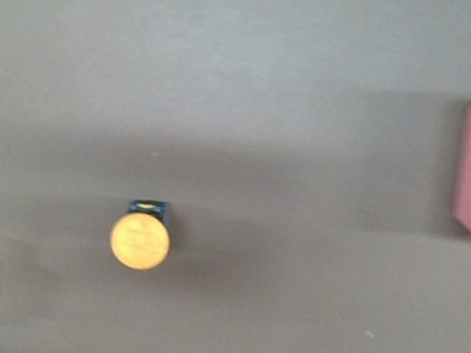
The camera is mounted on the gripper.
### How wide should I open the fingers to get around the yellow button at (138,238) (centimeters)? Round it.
Around 4 centimeters.

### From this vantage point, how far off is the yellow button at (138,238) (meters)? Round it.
Around 0.37 meters.

